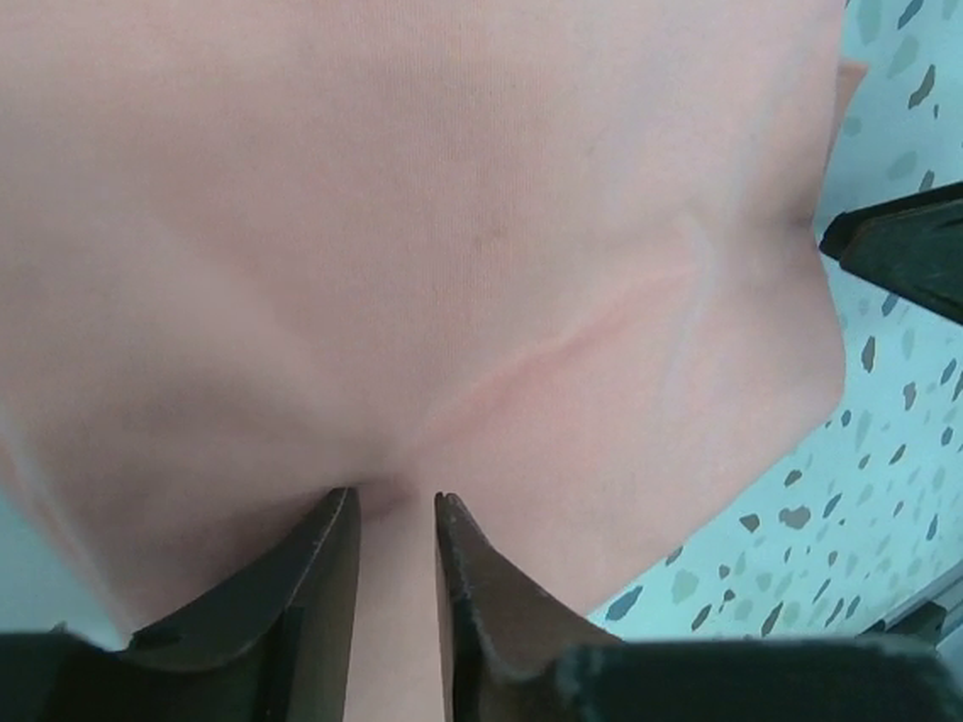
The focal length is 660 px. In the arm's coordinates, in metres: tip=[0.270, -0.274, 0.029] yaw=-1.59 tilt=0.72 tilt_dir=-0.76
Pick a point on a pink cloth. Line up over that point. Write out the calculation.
Pink cloth: pixel (241, 249)
Going straight down, the gripper lands at: (378, 490)
Offset right in the image ~ -0.028 m
Offset up in the image ~ 0.057 m
Image right, in the arm's axes = (cos(yaw), sin(yaw)) = (cos(-1.59), sin(-1.59)) = (-0.019, -1.000)
Image up, in the arm's axes = (-sin(yaw), cos(yaw)) = (1.000, -0.019)
Move = offset right * image right + offset up * image up = -0.028 * (-0.019, -1.000) + 0.057 * (1.000, -0.019) = (0.058, 0.027) m
Target = tip + move = (0.270, -0.274) + (0.058, 0.027) = (0.328, -0.247) m
Length of the move = sqrt(0.058**2 + 0.027**2) = 0.064 m
Already lined up (within 0.02 m)? 0.064 >= 0.02, so no
